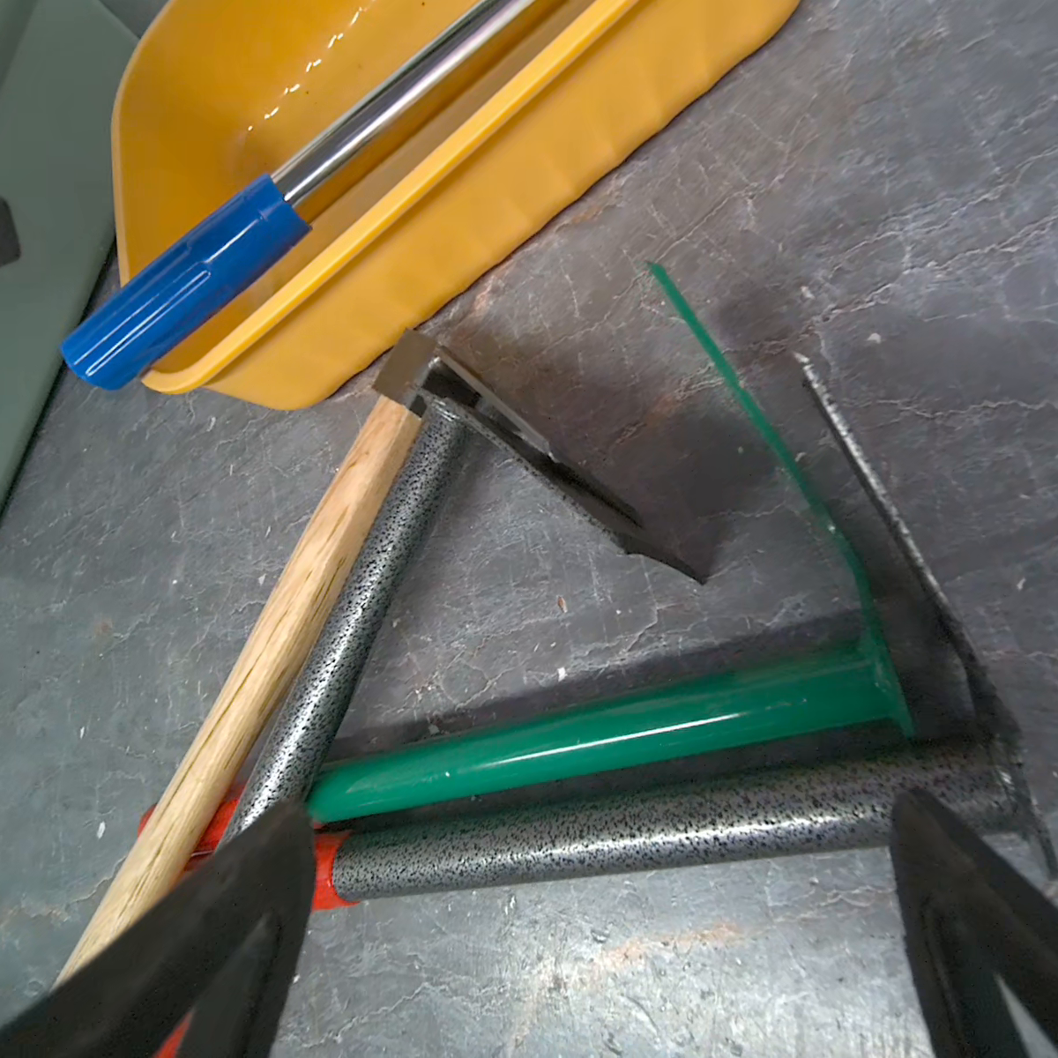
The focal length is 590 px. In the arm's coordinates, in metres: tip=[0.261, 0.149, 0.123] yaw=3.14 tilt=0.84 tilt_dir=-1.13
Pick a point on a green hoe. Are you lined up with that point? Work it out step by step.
Green hoe: at (588, 733)
Going straight down, the gripper lands at: (731, 781)
Error right in the picture ≈ -0.047 m
Error up in the picture ≈ 0.011 m
Picture right, in the arm's axes = (cos(yaw), sin(yaw)) = (cos(3.14), sin(3.14)) = (-1.000, 0.002)
Picture up, in the arm's axes = (-sin(yaw), cos(yaw)) = (-0.002, -1.000)
Move = error right · picture right + error up · picture up = -0.047 · (-1.000, 0.002) + 0.011 · (-0.002, -1.000) = (0.047, -0.011) m
Goal = tip + move = (0.261, 0.149) + (0.047, -0.011) = (0.308, 0.138) m
Distance to move = √(0.047² + (-0.011)²) = 0.048 m
Lined up (within 0.02 m)? 0.048 ≥ 0.02, so no
